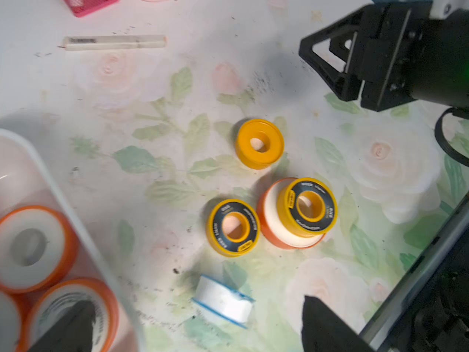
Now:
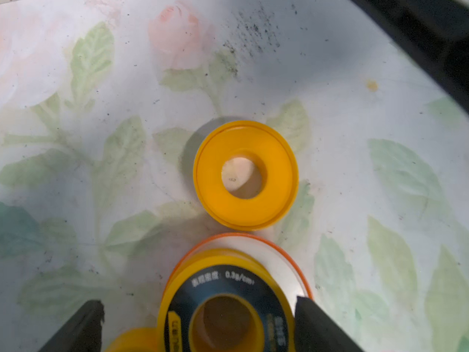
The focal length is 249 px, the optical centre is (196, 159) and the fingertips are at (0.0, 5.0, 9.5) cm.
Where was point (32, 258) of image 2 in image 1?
[152, 174]
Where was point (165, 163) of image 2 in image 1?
[219, 137]
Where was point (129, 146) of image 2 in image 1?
[201, 126]
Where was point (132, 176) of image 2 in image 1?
[203, 141]
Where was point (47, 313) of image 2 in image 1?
[160, 201]
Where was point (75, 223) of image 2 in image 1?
[174, 160]
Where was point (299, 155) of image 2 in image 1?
[284, 138]
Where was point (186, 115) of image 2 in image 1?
[229, 116]
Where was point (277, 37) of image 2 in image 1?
[272, 86]
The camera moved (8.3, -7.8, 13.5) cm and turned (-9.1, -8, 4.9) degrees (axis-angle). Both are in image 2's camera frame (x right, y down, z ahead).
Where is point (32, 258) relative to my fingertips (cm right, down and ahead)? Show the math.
Match in image 1: (152, 174)
Lens distortion: small
Corrected for the turn = (152, 174) rotated by (9.1, 8, -4.9) degrees = (187, 137)
Parallax in x = 187 - 32 = 155 px
Pixels from centre = 187 - 196 = -9 px
Depth = (focal length · move right - pixels from centre · move ahead) / parallax = (249 · 8.3 - (-9) · 13.5) / 155 = (2066.7 - (-121.5)) / 155 = 2188.2 / 155 = 14.1 cm
Right of the camera ≈ -9.3 cm
Down from the camera ≈ 5.2 cm
Offset = (right, down, depth) - fingertips = (-9.3, 5.2, 14.1) - (0.0, 5.0, 9.5) = (-9.3, 0.2, 4.6) cm
Between the fingers? no
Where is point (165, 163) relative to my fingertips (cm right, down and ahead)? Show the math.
Match in image 1: (219, 137)
Lens distortion: small
Corrected for the turn = (219, 137) rotated by (9.1, 8, -4.9) degrees = (252, 92)
Parallax in x = 252 - 165 = 87 px
Pixels from centre = 252 - 196 = 56 px
Depth = (focal length · move right - pixels from centre · move ahead) / parallax = (249 · 8.3 - 56 · 13.5) / 87 = (2066.7 - 756) / 87 = 1310.7 / 87 = 15.1 cm
Right of the camera = (x - centre x) · depth / focal length = (165 - 196) · 15.1 / 249 = -1.9 cm
Down from the camera = (y - centre y) · depth / focal length = (163 - 159) · 15.1 / 249 = 0.2 cm
Offset = (right, down, depth) - fingertips = (-1.9, 0.2, 15.1) - (0.0, 5.0, 9.5) = (-1.9, -4.8, 5.6) cm
Between the fingers? no
